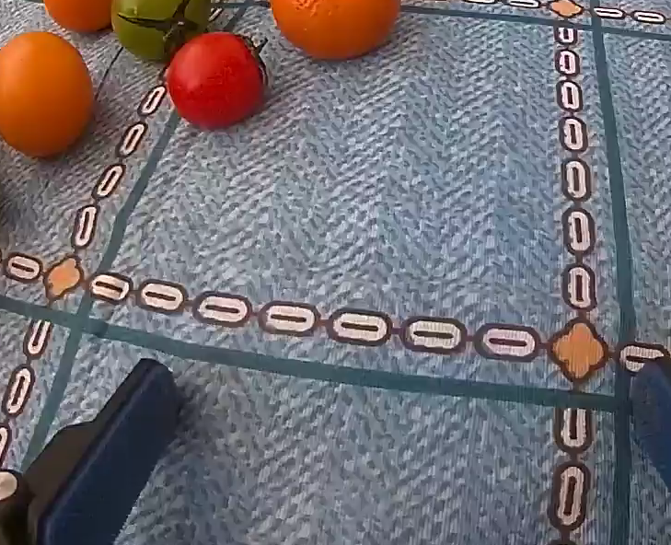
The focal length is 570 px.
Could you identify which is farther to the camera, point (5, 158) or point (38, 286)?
point (5, 158)

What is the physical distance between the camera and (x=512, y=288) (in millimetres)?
122

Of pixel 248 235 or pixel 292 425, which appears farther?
pixel 248 235

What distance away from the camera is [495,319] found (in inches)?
4.66

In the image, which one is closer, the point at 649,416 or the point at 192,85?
the point at 649,416

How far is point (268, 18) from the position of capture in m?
0.182

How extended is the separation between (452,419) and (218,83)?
10.3 cm

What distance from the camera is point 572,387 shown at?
4.26 inches

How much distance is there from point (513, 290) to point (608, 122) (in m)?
0.063

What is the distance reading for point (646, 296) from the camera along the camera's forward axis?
11.5 centimetres

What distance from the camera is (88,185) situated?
152 mm

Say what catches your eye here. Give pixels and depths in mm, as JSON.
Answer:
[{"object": "tablecloth", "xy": [407, 177], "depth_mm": 141}]

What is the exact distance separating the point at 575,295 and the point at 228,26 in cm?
14.5

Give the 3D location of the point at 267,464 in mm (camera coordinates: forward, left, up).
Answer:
(109, 14, -39)

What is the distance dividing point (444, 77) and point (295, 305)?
0.270ft

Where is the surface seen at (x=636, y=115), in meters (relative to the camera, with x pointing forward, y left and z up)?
(0.142, -0.087, 0.044)

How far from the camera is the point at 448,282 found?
4.90 inches

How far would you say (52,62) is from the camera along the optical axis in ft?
0.472
